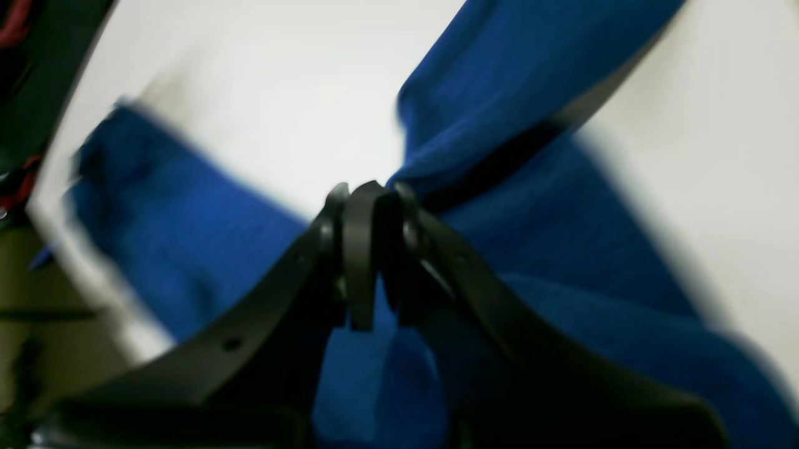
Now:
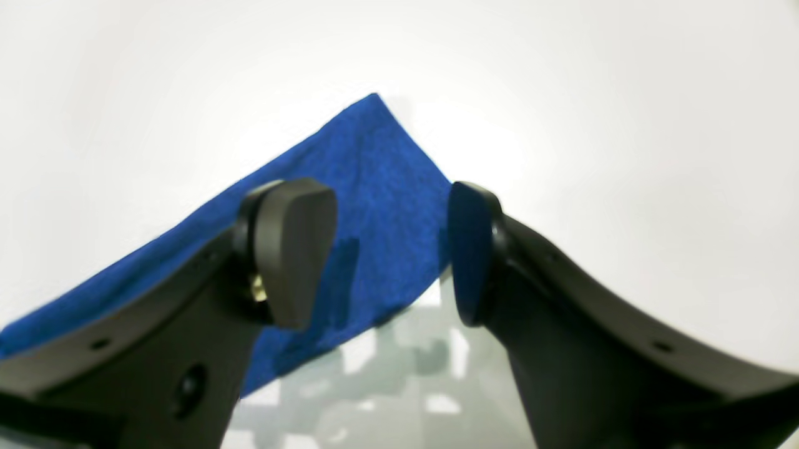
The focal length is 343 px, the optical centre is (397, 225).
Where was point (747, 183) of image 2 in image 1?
out of view
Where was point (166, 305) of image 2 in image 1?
on the gripper
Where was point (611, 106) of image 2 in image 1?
out of view
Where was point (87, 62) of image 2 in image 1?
out of view
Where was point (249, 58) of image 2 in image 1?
out of view
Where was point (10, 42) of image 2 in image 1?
out of view
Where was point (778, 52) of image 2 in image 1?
out of view
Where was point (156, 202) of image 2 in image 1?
[363, 56]
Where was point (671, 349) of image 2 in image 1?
on the gripper
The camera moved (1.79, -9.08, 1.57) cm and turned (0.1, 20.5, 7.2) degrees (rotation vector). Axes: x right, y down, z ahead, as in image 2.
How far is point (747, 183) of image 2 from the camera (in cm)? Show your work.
In image 1: out of view, so can't triangulate
Depth by eye ≈ 15.4 cm
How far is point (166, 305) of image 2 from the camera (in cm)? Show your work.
In image 1: it moves with the camera, so can't triangulate
Depth by eye ≈ 6.3 cm
